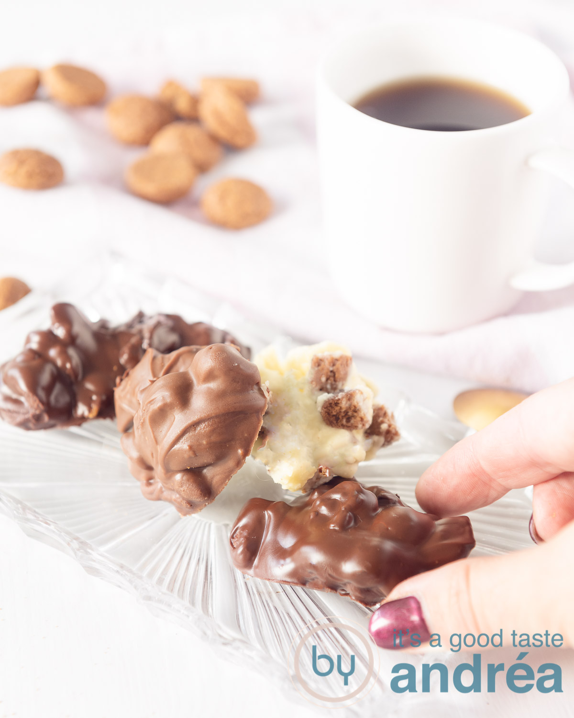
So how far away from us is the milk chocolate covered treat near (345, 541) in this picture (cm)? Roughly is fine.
It's roughly 27 cm from the lens.
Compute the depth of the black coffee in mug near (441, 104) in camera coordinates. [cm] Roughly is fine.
Depth: 36 cm.
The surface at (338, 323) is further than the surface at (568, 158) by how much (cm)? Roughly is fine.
It's 6 cm deeper.
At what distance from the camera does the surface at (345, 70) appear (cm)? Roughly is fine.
Looks like 35 cm.
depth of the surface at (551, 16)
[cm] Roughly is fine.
Depth: 47 cm.
